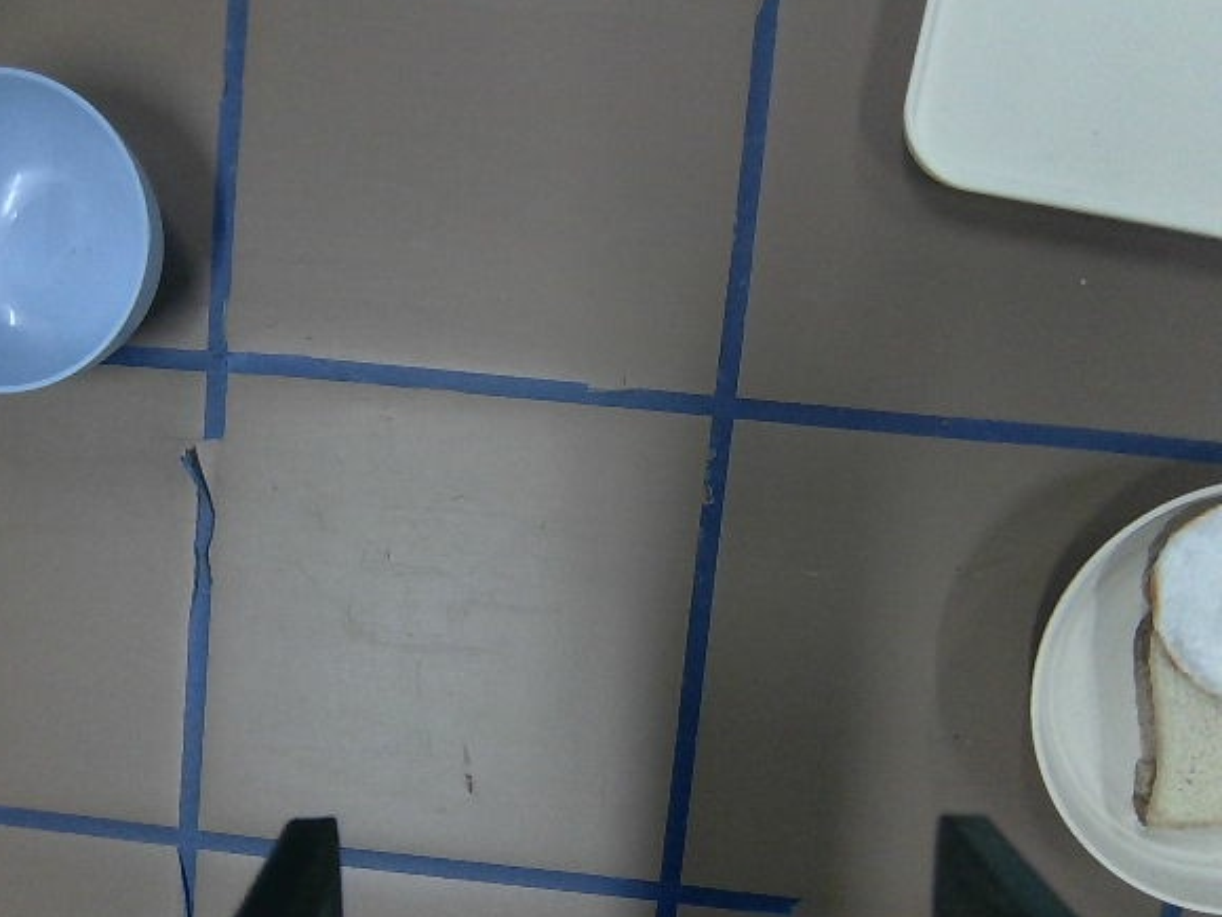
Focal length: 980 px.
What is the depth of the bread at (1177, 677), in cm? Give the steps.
Real span ≈ 14.0 cm
Edge pixels: (1177, 523), (1177, 827)
Span in pixels = 827 - 523 = 304 px
Distance from the camera = focal length * real span / span in pixels = 980 * 14.0 / 304 = 45.1 cm
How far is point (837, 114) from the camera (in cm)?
44.2
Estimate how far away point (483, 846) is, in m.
0.484
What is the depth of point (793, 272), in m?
0.450
